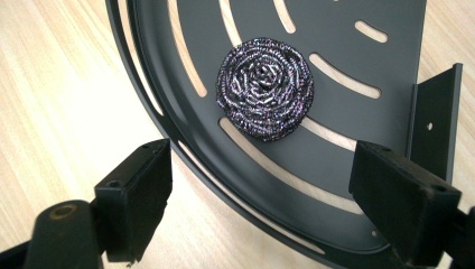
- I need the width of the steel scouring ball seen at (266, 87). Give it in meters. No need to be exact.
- Around 0.06 m
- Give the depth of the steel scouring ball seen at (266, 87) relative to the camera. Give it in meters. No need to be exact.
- Around 0.14 m
